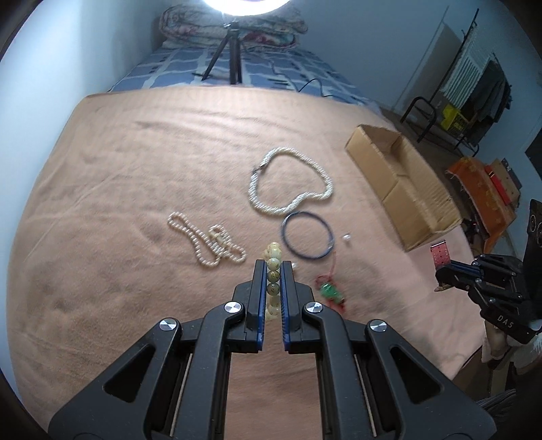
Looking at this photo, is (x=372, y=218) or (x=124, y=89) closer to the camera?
(x=372, y=218)

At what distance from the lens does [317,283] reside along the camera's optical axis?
0.760ft

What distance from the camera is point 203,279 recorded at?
206 millimetres

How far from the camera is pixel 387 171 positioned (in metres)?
0.30

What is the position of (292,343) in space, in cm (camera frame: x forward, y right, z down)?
(6.6, 0.8, 4.7)

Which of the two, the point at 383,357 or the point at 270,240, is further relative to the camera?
the point at 270,240

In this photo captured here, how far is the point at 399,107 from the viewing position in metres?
1.76

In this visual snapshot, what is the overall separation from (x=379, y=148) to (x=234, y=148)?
33.8 centimetres

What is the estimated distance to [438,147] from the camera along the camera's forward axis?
65.17 inches

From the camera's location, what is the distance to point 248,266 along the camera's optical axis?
0.23m

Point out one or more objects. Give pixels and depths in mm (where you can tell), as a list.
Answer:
- red strap (439, 254): 153 mm
- pale green bead bracelet (272, 267)

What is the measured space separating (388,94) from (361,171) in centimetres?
199.4

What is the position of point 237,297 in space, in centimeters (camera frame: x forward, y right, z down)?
(9.2, -1.6, 3.9)

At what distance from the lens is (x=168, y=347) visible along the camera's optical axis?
0.182ft

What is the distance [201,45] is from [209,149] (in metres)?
0.87

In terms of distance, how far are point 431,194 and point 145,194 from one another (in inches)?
21.24

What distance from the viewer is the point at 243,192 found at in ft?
0.93

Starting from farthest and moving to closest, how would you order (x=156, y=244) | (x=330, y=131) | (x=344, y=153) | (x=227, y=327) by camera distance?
(x=330, y=131) > (x=344, y=153) > (x=156, y=244) > (x=227, y=327)
